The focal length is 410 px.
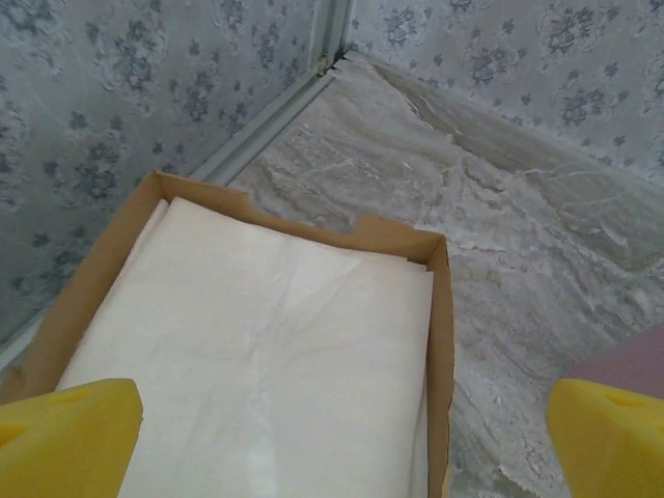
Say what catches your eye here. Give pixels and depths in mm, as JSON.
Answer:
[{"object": "brown cardboard box", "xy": [441, 341], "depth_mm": 253}, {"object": "white paper sheets", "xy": [259, 353], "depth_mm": 244}]

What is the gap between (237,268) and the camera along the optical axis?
0.275m

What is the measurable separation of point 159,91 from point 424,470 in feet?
1.054

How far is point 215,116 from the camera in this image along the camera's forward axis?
1.316ft

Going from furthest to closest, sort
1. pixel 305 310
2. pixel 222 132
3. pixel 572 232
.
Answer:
pixel 222 132 → pixel 572 232 → pixel 305 310

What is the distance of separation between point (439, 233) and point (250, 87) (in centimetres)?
27.6

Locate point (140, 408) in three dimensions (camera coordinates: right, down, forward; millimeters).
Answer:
(-47, 38, 96)

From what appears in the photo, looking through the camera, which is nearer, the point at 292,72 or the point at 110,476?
the point at 110,476

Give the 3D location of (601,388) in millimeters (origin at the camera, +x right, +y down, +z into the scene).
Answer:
(54, 29, 83)

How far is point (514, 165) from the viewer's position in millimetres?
434

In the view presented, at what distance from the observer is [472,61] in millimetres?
483

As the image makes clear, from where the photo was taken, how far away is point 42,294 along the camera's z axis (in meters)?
0.301

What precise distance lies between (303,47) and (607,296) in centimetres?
43.2

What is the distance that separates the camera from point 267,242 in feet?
0.955

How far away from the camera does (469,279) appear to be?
0.338 m

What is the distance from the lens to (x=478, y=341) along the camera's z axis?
1.003ft

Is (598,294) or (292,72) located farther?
(292,72)

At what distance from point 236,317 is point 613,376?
0.776 ft
